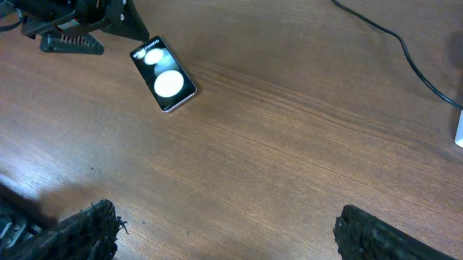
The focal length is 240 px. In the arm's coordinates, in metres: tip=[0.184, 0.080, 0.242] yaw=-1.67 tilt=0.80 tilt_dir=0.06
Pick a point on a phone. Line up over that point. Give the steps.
Phone: at (171, 85)
Where the gripper would land: (259, 217)
Offset right in the image ≈ -0.149 m
Offset up in the image ≈ 0.223 m
Image right, in the arm's axes = (cos(yaw), sin(yaw)) = (cos(-1.67), sin(-1.67)) = (-0.099, -0.995)
Image up, in the arm's axes = (-sin(yaw), cos(yaw)) = (0.995, -0.099)
Move = offset right × image right + offset up × image up = -0.149 × (-0.099, -0.995) + 0.223 × (0.995, -0.099) = (0.237, 0.126) m
Goal = tip + move = (0.184, 0.080) + (0.237, 0.126) = (0.421, 0.206) m
Length of the move = √(0.237² + 0.126²) = 0.268 m
Already lined up (within 0.02 m)? 0.268 ≥ 0.02, so no
